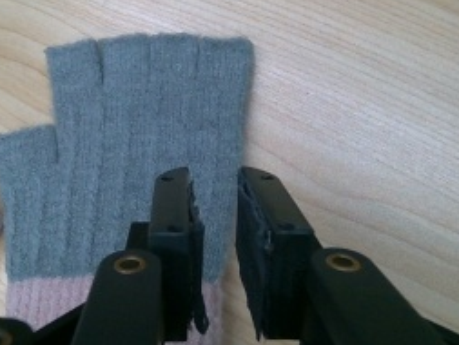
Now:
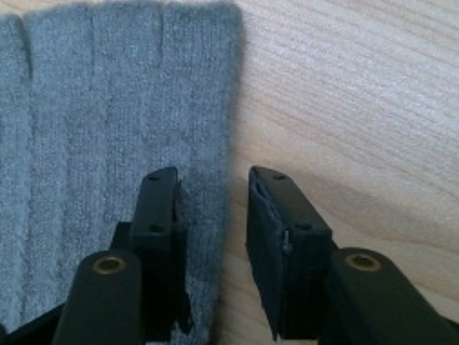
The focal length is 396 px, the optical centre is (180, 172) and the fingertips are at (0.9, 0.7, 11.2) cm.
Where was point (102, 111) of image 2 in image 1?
[154, 106]
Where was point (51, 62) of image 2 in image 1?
[118, 72]
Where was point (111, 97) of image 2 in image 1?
[161, 97]
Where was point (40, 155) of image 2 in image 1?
[109, 134]
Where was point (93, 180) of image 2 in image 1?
[147, 152]
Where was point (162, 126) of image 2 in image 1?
[197, 117]
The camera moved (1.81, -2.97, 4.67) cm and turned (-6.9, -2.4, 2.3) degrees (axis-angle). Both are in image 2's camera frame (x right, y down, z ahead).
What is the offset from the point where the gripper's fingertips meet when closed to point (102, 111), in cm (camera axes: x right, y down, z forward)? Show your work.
Same point in image 1: (154, 106)
Lens distortion: small
Corrected for the turn = (154, 106) rotated by (6.9, 2.4, -2.3) degrees = (166, 57)
Shift in x = 166 - 102 = 64 px
Pixels from centre = 166 - 180 = -14 px
Depth = (focal length * move right - pixels from centre * move ahead) / shift = (396 * 1.81 - (-14) * 4.67) / 64 = (716.76 - (-65.38)) / 64 = 782.14 / 64 = 12.2 cm
Right of the camera = (x - centre x) * depth / focal length = (102 - 180) * 12.2 / 396 = -2.4 cm
Down from the camera = (y - centre y) * depth / focal length = (111 - 172) * 12.2 / 396 = -1.9 cm
From the fingertips = (right, down, depth) - fingertips = (-2.4, -1.9, 12.2) - (0.9, 0.7, 11.2) = (-3.3, -2.6, 1.0) cm
Between the fingers? no
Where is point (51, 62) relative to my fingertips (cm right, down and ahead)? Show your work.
Same point in image 1: (118, 72)
Lens distortion: small
Corrected for the turn = (118, 72) rotated by (6.9, 2.4, -2.3) degrees = (128, 23)
Shift in x = 128 - 51 = 77 px
Pixels from centre = 128 - 180 = -52 px
Depth = (focal length * move right - pixels from centre * move ahead) / shift = (396 * 1.81 - (-52) * 4.67) / 77 = (716.76 - (-242.84)) / 77 = 959.6 / 77 = 12.5 cm
Right of the camera = (x - centre x) * depth / focal length = (51 - 180) * 12.5 / 396 = -4.1 cm
Down from the camera = (y - centre y) * depth / focal length = (62 - 172) * 12.5 / 396 = -3.5 cm
From the fingertips = (right, down, depth) - fingertips = (-4.1, -3.5, 12.5) - (0.9, 0.7, 11.2) = (-5.0, -4.2, 1.3) cm
Between the fingers? no
